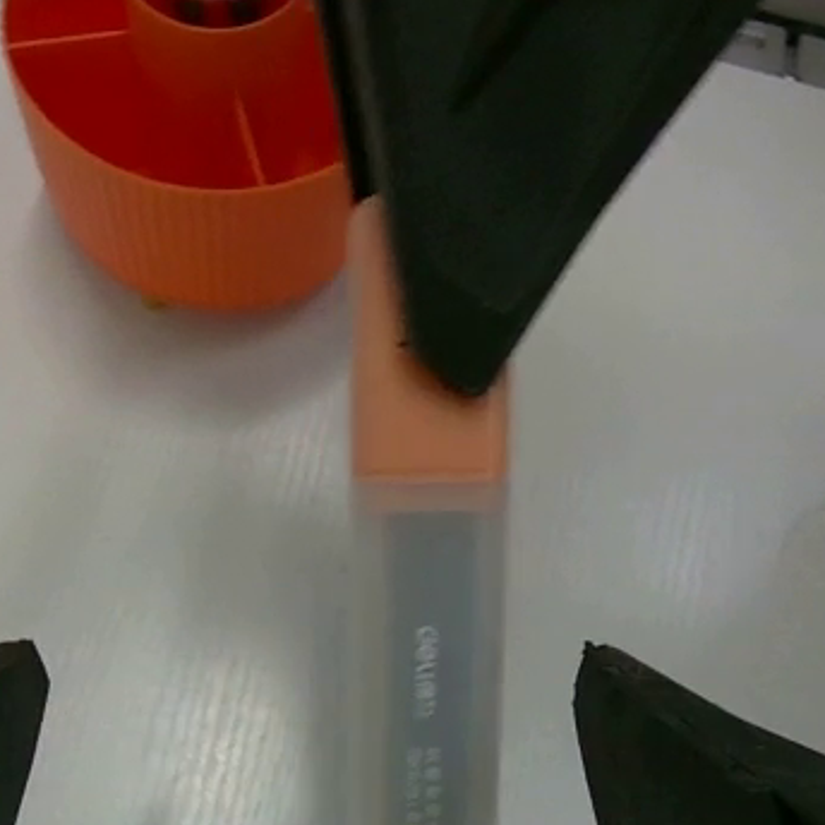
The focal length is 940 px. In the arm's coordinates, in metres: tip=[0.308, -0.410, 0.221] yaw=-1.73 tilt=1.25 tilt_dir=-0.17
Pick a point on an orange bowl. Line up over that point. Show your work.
Orange bowl: at (181, 140)
Where the gripper would land: (293, 813)
Gap right in the picture ≈ -0.044 m
Gap up in the picture ≈ 0.231 m
Picture right, in the arm's axes = (cos(yaw), sin(yaw)) = (cos(-1.73), sin(-1.73)) = (-0.159, -0.987)
Picture up, in the arm's axes = (-sin(yaw), cos(yaw)) = (0.987, -0.159)
Move = gap right * picture right + gap up * picture up = -0.044 * (-0.159, -0.987) + 0.231 * (0.987, -0.159) = (0.235, 0.007) m
New position = tip + move = (0.308, -0.410) + (0.235, 0.007) = (0.543, -0.403) m
Length of the move = sqrt(0.235^2 + 0.007^2) = 0.235 m
Lined up before the move (within 0.02 m)? 0.235 >= 0.02, so no
